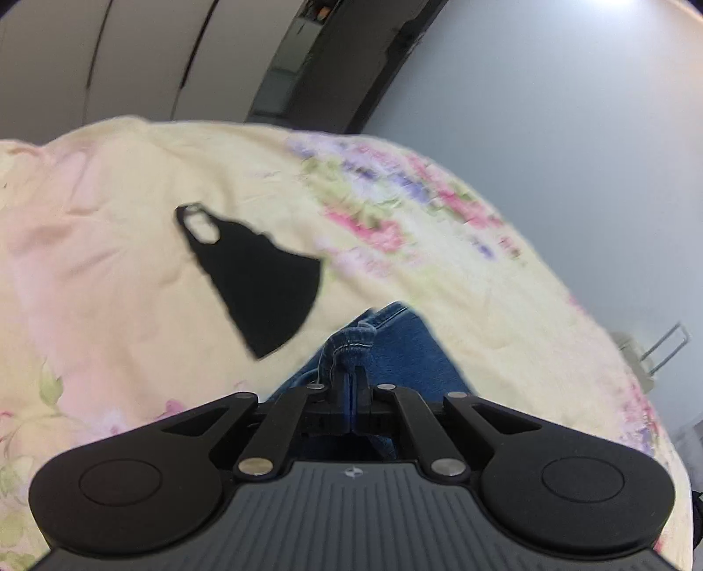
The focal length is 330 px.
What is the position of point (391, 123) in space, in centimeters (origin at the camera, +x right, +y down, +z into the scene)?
(28.1, -125.4, 219.5)

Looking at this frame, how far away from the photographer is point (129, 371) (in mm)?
159

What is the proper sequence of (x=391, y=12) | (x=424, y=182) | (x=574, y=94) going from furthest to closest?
(x=391, y=12), (x=574, y=94), (x=424, y=182)

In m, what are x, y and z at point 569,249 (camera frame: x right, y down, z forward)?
(1.319, -0.256, 1.663)

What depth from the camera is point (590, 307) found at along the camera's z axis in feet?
5.40

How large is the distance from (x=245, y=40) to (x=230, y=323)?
1.63m

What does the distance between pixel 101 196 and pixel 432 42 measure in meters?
2.49

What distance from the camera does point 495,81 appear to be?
166.0cm

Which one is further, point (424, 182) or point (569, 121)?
point (569, 121)

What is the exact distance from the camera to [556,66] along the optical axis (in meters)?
1.39

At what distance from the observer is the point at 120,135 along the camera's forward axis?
253mm

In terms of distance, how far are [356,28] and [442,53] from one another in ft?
2.29

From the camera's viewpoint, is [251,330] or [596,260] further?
[596,260]

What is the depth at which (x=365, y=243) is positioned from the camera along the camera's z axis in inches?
15.08

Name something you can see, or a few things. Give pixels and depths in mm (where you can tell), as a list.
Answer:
- black face mask (259, 277): 275 mm
- bedspread (110, 272): 184 mm
- pants (352, 345)

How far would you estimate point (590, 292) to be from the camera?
1629mm

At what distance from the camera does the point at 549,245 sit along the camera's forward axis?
5.711 feet

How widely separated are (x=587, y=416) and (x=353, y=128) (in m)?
2.20
